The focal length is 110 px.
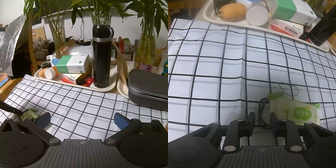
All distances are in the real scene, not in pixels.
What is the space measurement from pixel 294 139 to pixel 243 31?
249mm

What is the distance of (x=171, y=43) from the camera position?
0.181 meters

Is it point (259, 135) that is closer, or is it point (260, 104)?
point (259, 135)

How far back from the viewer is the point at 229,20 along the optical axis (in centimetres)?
23.6

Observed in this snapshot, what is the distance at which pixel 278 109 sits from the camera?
172 millimetres

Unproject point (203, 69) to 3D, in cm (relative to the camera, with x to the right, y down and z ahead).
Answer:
(-8.5, -2.7, 18.2)

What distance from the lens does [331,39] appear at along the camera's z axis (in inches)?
13.43

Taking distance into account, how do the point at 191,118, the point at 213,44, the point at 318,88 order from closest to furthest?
the point at 191,118, the point at 213,44, the point at 318,88

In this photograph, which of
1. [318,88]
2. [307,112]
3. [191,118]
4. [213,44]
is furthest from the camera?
[318,88]

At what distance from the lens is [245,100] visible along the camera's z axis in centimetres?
18.0

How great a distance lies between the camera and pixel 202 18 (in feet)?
0.751

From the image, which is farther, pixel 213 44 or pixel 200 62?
pixel 213 44

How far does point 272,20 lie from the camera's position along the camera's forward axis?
10.61 inches

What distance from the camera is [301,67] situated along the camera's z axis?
0.828ft

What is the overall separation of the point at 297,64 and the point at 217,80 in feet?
0.612

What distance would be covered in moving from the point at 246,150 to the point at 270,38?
26.0 cm

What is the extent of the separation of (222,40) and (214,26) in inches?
2.05

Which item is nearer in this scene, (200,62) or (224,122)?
(224,122)

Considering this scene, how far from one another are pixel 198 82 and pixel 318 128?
0.176m

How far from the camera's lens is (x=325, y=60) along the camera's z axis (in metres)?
0.307

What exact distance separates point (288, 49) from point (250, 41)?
0.100 meters

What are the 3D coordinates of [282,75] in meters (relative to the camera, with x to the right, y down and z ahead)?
(0.063, -0.019, 0.224)

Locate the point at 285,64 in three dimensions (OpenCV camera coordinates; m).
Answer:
(0.072, -0.044, 0.239)
